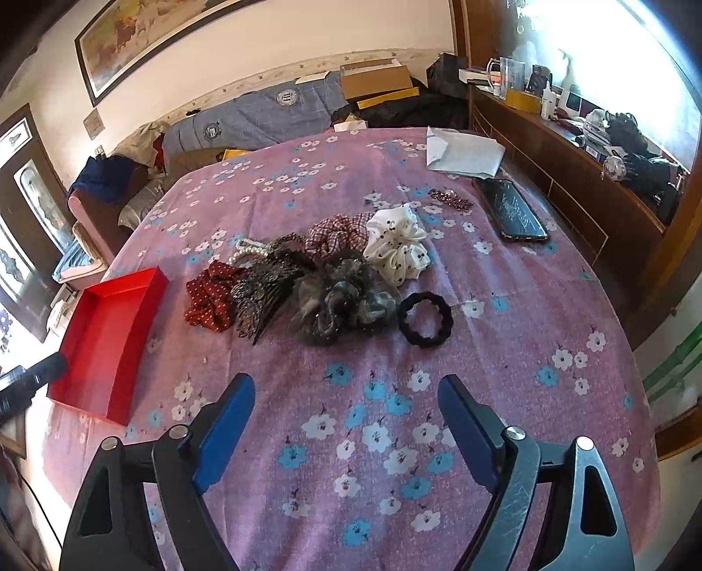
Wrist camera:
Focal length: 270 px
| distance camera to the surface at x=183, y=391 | 24.1cm |
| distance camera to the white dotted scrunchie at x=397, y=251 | 27.3cm |
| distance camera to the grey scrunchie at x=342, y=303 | 22.5cm |
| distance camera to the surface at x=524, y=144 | 50.0cm |
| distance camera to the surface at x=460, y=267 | 28.7cm |
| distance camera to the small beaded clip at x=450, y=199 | 36.1cm |
